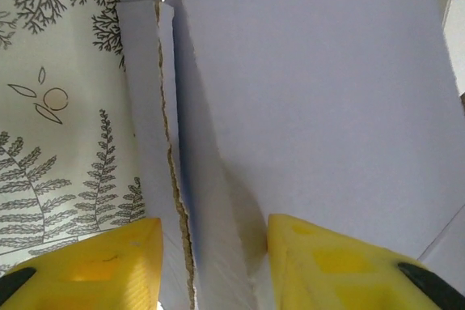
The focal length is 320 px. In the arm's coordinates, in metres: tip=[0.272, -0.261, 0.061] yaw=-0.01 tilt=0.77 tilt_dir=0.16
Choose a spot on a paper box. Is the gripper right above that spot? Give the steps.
Paper box: pixel (311, 101)
Where the gripper would land: (215, 231)
Error right in the picture: about 0.050 m
Error up in the picture: about 0.030 m
Picture right, in the arm's axes = (cos(yaw), sin(yaw)) = (cos(-0.01), sin(-0.01)) = (1.000, -0.010)
Picture up, in the arm's axes = (-sin(yaw), cos(yaw)) = (0.010, 1.000)
Move = error right * picture right + error up * picture up = 0.050 * (1.000, -0.010) + 0.030 * (0.010, 1.000) = (0.050, 0.029) m
Target = tip + move = (0.272, -0.261) + (0.050, 0.029) = (0.322, -0.232) m
Length of the move = sqrt(0.050^2 + 0.029^2) = 0.058 m
Lined up (within 0.02 m)? 0.058 >= 0.02, so no
